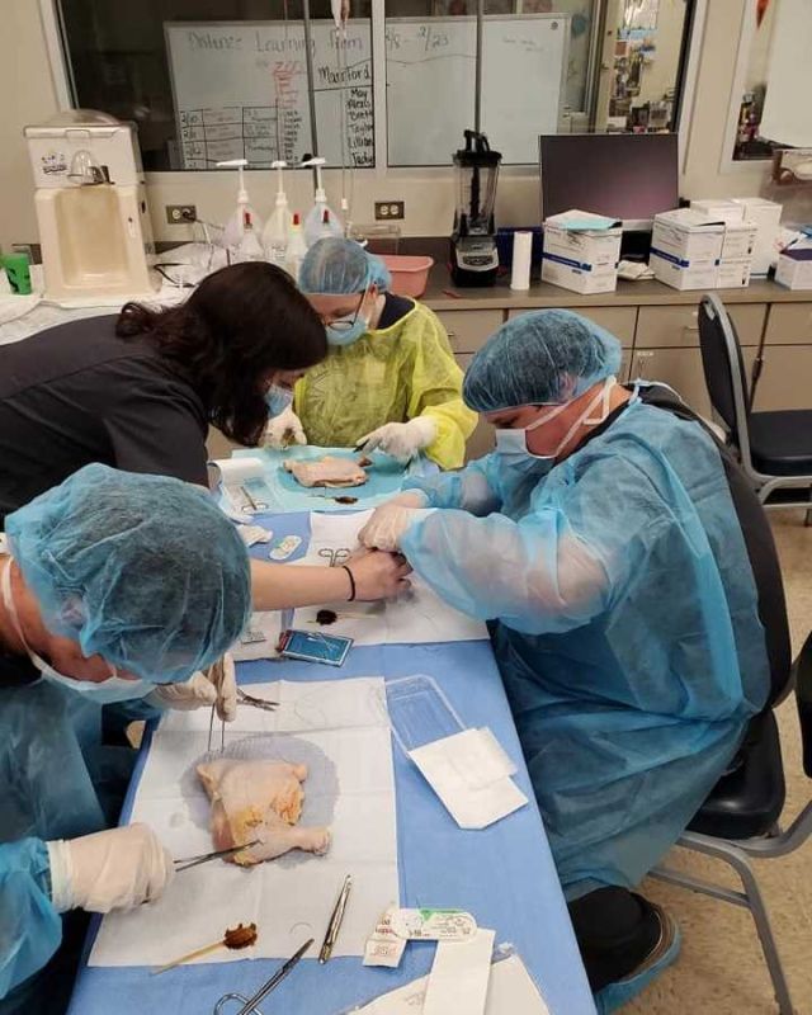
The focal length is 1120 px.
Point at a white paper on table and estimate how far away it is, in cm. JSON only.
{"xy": [287, 877], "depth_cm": 143.3}
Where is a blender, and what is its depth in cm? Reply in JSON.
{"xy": [475, 213], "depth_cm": 369.3}
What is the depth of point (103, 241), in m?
3.441
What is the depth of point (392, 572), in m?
1.886
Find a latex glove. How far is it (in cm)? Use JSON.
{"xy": [109, 869], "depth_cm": 136.8}
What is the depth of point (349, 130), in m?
3.884
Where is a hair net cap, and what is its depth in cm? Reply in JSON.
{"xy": [539, 362], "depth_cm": 179.7}
